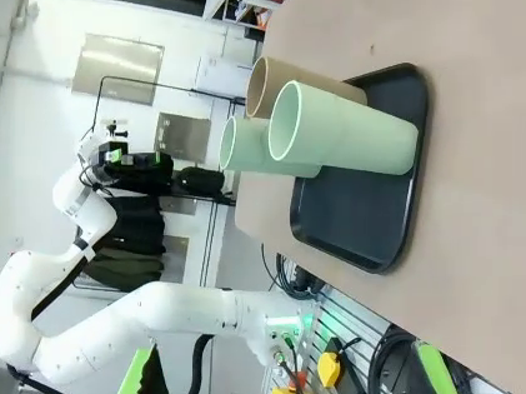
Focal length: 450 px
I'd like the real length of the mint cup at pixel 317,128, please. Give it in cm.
It's about 16.8cm long.

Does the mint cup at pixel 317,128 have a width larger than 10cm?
no

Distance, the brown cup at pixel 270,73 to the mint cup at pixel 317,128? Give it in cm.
Just about 15.8cm.

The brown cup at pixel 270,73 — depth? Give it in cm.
55.4cm or so.

